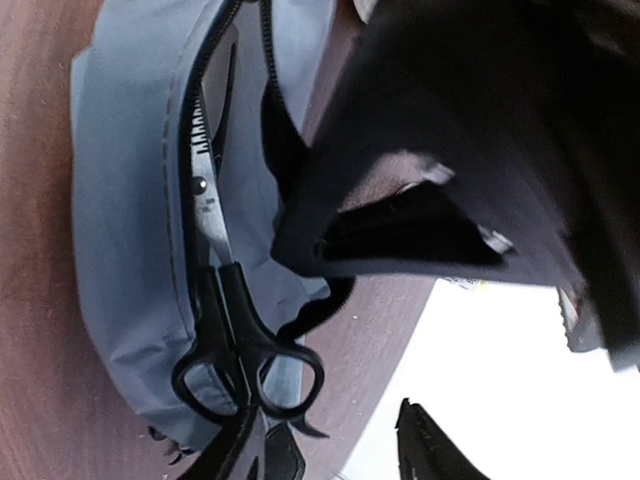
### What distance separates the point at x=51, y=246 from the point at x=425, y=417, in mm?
165mm

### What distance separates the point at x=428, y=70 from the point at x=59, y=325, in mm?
192mm

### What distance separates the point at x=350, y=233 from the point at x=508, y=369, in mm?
636mm

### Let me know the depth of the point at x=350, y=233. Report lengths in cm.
9.4cm

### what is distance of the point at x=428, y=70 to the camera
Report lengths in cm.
3.3cm

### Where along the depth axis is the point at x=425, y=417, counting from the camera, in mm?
79mm

